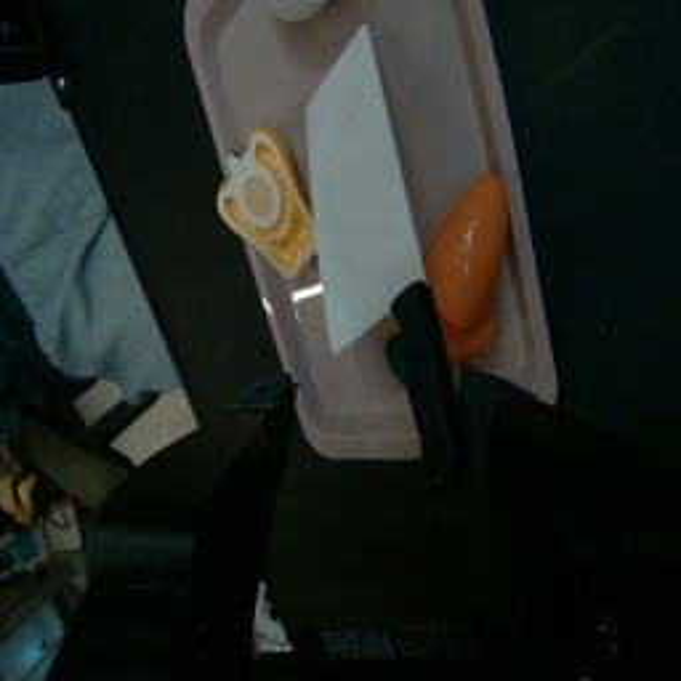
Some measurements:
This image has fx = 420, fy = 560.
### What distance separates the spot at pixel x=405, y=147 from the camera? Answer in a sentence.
The camera sees the spot at pixel x=405, y=147 at a depth of 0.205 meters.

